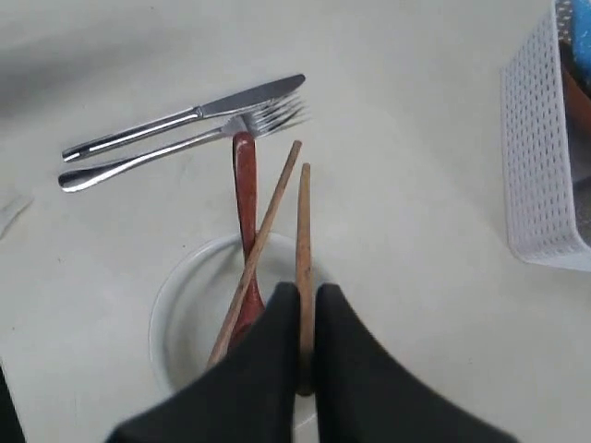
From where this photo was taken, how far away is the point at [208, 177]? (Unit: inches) 14.7 in
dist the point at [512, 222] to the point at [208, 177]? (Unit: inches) 10.0 in
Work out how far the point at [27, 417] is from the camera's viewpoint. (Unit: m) 0.313 m
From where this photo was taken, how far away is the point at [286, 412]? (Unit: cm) 6.2 cm
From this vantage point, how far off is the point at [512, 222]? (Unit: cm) 38.0 cm
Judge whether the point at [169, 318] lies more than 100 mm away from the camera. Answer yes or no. yes
